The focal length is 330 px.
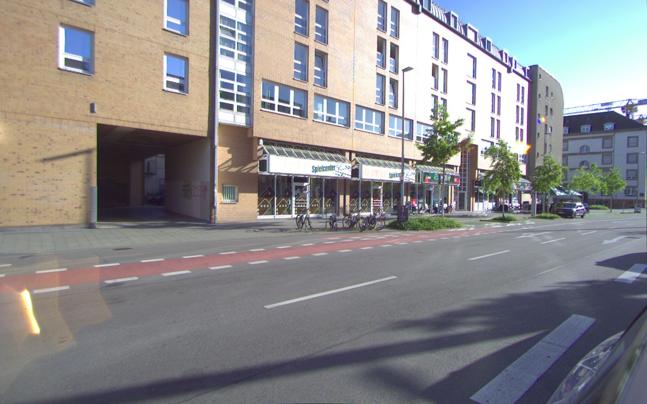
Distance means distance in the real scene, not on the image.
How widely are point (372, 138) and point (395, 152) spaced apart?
2.88 metres

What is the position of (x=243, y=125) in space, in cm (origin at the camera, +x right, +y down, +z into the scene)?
(-432, -398, 1904)

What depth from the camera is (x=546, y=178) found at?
3256 centimetres

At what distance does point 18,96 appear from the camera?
12.5 meters

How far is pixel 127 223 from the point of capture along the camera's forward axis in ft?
49.8

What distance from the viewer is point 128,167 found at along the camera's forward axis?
2924 centimetres

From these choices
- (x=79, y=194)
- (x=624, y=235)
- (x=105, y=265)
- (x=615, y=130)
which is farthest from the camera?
(x=615, y=130)

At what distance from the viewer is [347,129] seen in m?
23.6

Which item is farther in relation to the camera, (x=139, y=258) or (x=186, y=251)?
(x=186, y=251)

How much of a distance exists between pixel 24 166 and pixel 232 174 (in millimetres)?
8767

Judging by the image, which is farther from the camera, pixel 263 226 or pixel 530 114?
pixel 530 114

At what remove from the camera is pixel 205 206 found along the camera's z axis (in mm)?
17941

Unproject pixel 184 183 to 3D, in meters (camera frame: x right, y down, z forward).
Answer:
(-8.20, -0.86, 20.42)

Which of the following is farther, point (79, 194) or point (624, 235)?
point (624, 235)

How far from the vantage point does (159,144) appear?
21.3 metres

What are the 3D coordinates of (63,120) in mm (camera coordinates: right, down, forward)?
(-10211, -2996, 13352)

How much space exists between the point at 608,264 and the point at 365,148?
1802 cm

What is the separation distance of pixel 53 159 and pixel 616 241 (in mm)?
21770

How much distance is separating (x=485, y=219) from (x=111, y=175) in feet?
102

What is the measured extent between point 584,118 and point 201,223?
87739 millimetres

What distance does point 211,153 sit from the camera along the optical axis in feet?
57.2

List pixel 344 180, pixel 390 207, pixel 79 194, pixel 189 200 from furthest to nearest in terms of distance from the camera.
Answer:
pixel 390 207
pixel 344 180
pixel 189 200
pixel 79 194

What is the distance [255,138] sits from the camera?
19.3 metres
